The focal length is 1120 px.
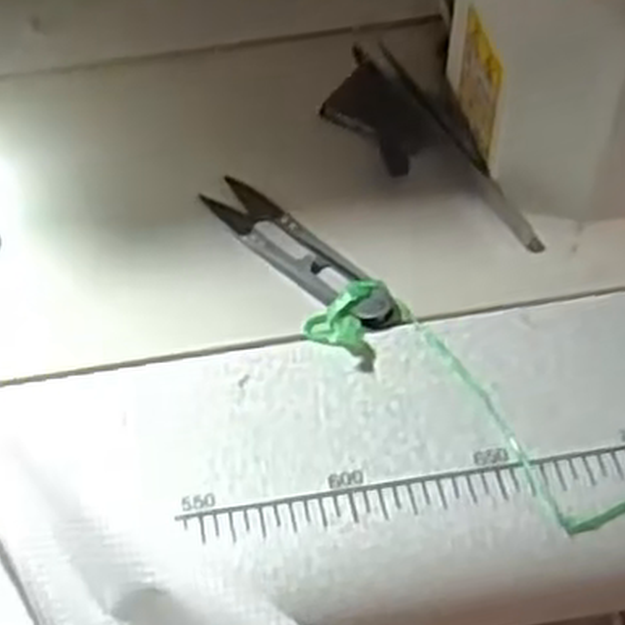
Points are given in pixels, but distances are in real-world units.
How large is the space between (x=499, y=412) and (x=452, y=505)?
0.04m

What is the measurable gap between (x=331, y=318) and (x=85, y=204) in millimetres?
121

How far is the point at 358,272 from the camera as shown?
16.74 inches

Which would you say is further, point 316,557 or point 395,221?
point 395,221

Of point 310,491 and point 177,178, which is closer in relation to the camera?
point 310,491

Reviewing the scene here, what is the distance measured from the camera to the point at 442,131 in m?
0.46

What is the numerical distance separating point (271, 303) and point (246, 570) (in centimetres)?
10.8

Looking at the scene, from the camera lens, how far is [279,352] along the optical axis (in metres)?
0.41

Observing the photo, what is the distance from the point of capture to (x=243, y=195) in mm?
455

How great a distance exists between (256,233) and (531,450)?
13.7 cm

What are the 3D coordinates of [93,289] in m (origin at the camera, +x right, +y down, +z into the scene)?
(-0.085, -0.009, 0.426)

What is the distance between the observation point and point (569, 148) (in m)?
0.42

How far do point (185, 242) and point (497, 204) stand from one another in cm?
12.3

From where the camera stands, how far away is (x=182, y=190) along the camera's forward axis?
1.504 feet

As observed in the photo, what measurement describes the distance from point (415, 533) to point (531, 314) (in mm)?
100

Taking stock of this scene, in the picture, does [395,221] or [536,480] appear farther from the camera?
[395,221]

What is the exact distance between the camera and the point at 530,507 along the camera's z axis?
0.37 meters

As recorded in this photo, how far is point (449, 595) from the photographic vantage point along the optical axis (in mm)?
360

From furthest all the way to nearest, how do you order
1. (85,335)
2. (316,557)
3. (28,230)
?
1. (28,230)
2. (85,335)
3. (316,557)

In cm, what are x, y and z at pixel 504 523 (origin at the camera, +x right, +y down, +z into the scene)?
(6.2, 6.8, 36.3)

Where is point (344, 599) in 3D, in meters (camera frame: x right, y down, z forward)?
(0.010, 0.092, 0.355)

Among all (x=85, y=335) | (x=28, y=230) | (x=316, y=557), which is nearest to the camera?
(x=316, y=557)

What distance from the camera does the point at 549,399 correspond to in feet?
1.28
